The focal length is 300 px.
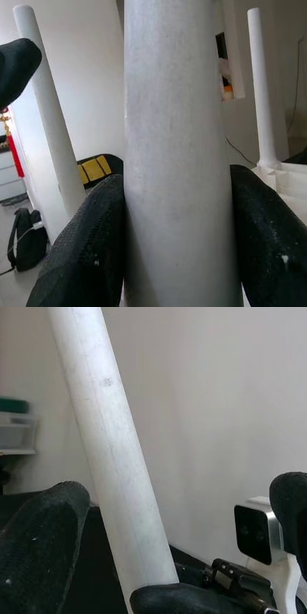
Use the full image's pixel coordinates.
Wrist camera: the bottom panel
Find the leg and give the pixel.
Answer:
[109,438]

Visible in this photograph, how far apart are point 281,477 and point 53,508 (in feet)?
0.239

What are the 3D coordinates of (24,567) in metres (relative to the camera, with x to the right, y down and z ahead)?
(-0.027, 0.023, 0.064)

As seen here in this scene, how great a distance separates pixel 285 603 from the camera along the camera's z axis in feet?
0.680

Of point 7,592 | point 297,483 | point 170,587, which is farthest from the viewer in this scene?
point 170,587

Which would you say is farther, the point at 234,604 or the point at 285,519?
the point at 234,604

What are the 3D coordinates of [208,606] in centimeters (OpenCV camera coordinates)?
(3.3, 8.6, 17.4)

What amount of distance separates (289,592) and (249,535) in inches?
1.81

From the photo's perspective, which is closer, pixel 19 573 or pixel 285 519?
pixel 19 573

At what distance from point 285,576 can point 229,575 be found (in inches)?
1.55

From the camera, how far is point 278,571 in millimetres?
214

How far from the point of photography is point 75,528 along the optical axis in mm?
85

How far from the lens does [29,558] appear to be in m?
0.065

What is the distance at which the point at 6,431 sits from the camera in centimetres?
107.7

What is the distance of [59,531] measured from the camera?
0.249 feet

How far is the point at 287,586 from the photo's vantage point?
0.682 ft

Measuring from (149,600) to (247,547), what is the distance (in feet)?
0.315

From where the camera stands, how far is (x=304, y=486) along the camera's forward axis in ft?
0.281
